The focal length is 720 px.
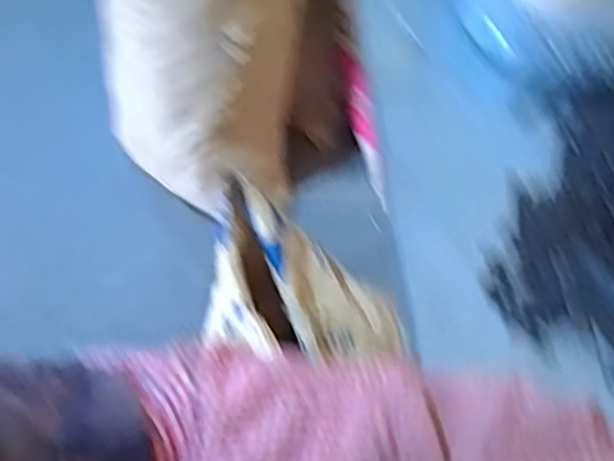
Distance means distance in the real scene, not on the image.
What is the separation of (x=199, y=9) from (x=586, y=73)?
0.802 metres

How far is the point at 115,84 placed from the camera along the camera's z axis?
1.309 m

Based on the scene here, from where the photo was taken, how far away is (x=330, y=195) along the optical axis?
150.9 centimetres

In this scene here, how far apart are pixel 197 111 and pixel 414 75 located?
82.3 cm

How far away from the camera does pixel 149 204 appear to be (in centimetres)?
189.8

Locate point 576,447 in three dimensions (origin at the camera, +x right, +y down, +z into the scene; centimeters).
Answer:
(10.3, 8.3, 26.4)

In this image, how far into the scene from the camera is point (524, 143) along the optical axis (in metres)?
0.477

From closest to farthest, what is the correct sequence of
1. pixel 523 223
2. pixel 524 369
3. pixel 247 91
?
pixel 524 369
pixel 523 223
pixel 247 91

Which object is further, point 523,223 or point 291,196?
point 291,196

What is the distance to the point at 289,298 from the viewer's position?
1171 mm

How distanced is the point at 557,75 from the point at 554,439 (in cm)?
30.4

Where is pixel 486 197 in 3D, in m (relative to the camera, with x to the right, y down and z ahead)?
(0.112, -0.020, 0.450)

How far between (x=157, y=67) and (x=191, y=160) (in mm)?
171

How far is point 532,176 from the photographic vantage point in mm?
461

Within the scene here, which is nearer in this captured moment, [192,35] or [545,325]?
[545,325]

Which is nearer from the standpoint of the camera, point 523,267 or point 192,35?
point 523,267

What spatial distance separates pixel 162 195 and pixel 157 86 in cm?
64.5

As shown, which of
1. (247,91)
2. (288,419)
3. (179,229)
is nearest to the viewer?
(288,419)

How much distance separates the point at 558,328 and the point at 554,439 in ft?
0.425

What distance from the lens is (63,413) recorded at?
0.858 ft

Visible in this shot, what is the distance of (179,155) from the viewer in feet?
4.380

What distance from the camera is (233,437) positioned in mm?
286

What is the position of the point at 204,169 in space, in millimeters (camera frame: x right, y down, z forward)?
(-190, -111, 1388)
